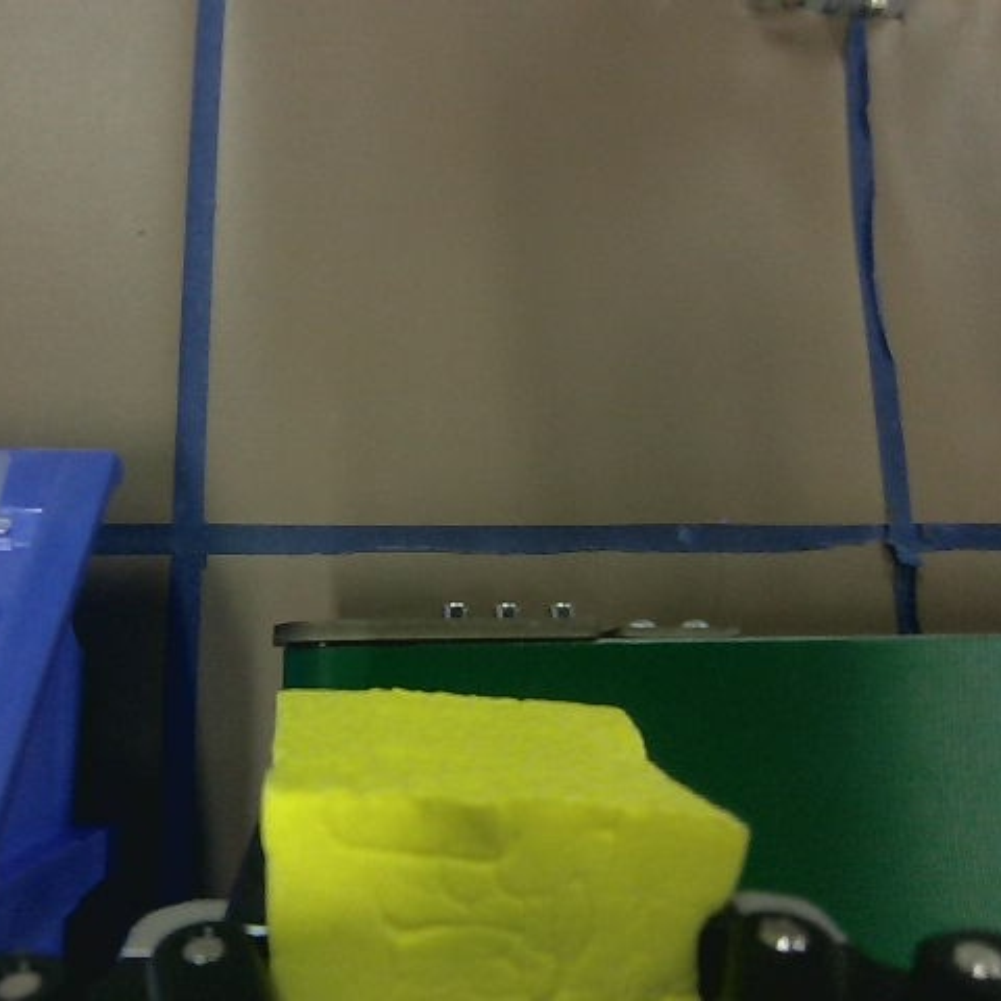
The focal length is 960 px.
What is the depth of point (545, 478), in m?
0.323
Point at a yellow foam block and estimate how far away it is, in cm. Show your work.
Position in the image: (466, 845)
Edges: (265, 845), (745, 845)
Apparent size = 745 - 265 = 480 px
True size ≈ 5.6 cm
Depth = focal length × true size / apparent size = 960 × 5.6 / 480 = 11.2 cm
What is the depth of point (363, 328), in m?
0.329
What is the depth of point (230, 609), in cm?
30.5
